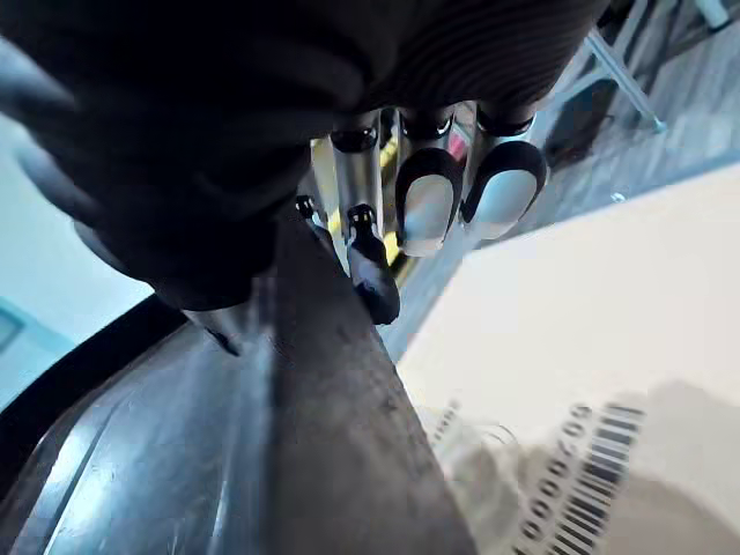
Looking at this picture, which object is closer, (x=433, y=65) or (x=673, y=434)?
(x=433, y=65)

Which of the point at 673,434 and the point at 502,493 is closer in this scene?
the point at 673,434

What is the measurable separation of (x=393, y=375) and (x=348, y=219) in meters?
0.058

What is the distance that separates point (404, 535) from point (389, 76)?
85mm

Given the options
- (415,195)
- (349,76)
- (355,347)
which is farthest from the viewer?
(415,195)

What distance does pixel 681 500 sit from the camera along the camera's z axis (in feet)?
0.330

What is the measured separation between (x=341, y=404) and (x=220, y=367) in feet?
0.092

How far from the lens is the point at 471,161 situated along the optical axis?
11.0cm

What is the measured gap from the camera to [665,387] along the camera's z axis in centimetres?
12.8

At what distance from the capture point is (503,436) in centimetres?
17.4

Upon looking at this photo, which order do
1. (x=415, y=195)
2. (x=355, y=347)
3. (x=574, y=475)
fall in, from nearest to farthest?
(x=355, y=347)
(x=415, y=195)
(x=574, y=475)

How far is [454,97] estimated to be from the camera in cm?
7.7

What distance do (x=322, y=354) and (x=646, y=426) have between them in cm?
12.9

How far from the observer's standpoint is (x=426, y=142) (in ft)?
0.339

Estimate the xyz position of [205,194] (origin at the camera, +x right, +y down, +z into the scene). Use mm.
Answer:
(-22, -13, 50)

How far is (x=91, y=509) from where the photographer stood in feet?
0.313

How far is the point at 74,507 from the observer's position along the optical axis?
0.346 ft

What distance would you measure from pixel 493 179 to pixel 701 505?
4.28 inches

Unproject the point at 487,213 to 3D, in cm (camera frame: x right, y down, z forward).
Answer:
(3.8, -2.3, 10.7)

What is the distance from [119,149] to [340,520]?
0.193 feet

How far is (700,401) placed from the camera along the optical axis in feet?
0.378

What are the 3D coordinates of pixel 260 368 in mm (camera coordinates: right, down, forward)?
(-16, 12, 54)

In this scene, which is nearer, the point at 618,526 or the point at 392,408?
the point at 392,408
